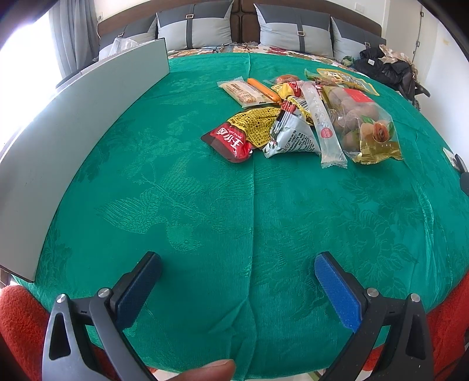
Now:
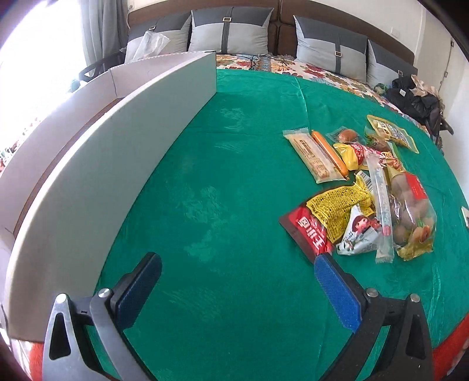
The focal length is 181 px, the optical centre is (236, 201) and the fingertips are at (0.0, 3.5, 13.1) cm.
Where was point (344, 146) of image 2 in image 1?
[281, 85]
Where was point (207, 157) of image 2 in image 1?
[149, 112]
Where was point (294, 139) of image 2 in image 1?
[226, 85]
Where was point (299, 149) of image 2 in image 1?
[229, 90]
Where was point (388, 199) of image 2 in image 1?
[327, 111]
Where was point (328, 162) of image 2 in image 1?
[257, 92]
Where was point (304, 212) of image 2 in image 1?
[224, 125]
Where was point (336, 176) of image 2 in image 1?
[263, 100]
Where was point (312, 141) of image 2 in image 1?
[245, 84]
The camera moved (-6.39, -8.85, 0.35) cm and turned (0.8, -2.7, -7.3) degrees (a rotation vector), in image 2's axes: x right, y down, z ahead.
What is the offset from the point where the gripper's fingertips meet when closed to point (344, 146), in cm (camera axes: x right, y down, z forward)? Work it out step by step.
In image 1: (281, 85)
Lens distortion: too large to triangulate
Estimated depth ≈ 24.0 cm
Right of the camera ≈ 17.1 cm
Down from the camera ≈ -8.6 cm
Offset = (right, down, depth) - fingertips = (17.1, -8.6, 24.0) - (0.0, 3.5, 13.1) = (17.1, -12.1, 10.9) cm
Would the fingertips close on that exact spot? no
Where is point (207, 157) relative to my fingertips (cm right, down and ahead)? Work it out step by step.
In image 1: (149, 112)
Lens distortion: too large to triangulate
Estimated depth ≈ 22.9 cm
Right of the camera = (x - centre x) * depth / focal length = (207 - 236) * 22.9 / 181 = -3.7 cm
Down from the camera = (y - centre y) * depth / focal length = (157 - 201) * 22.9 / 181 = -5.6 cm
Offset = (right, down, depth) - fingertips = (-3.7, -5.6, 22.9) - (0.0, 3.5, 13.1) = (-3.7, -9.1, 9.8) cm
Would the fingertips close on that exact spot? no
